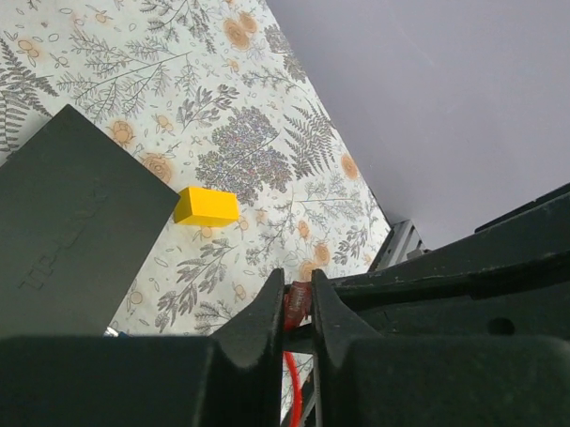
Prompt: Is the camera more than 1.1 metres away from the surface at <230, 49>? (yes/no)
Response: no

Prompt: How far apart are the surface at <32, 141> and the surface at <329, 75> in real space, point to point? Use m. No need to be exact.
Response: about 0.49 metres

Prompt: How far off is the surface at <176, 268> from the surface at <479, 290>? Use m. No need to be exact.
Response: about 0.24 metres

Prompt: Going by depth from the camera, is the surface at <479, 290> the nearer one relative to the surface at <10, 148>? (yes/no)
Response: yes

